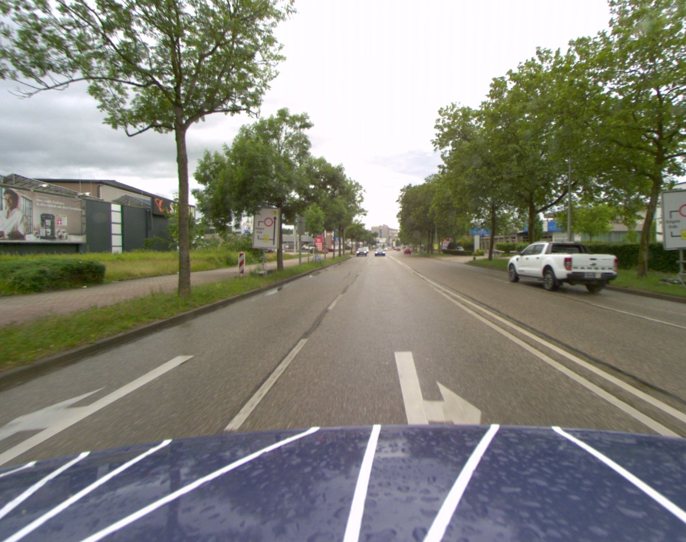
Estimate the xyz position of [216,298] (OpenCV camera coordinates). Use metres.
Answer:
(-3.77, 0.82, 11.21)

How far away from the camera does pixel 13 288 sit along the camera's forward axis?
12144 mm

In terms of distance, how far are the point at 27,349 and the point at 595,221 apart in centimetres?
3675

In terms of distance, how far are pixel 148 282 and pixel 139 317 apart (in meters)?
9.60

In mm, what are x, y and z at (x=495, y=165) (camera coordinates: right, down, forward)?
(9519, -6509, 20414)

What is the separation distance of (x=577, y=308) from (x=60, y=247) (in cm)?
3092

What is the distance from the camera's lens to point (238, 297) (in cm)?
1217

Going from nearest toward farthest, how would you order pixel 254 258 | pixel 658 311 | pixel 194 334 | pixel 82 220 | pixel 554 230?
pixel 194 334
pixel 658 311
pixel 82 220
pixel 254 258
pixel 554 230

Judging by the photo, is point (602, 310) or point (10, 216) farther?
point (10, 216)

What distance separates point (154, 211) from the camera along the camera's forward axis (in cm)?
3523

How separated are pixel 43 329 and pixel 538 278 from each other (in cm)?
1401

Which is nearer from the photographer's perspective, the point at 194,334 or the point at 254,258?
the point at 194,334

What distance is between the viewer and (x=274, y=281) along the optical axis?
16.5 m

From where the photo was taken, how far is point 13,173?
93.9ft

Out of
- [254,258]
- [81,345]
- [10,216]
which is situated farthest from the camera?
[254,258]

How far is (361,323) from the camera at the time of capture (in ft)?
25.8

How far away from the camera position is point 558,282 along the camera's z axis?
36.8 ft

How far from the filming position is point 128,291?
44.5 ft

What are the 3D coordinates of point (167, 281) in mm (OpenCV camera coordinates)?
(-7965, 429, 17120)

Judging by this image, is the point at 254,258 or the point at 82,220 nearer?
the point at 82,220

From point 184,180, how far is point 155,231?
30102 mm

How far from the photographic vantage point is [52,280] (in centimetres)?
1282

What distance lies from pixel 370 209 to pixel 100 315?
49.5 meters
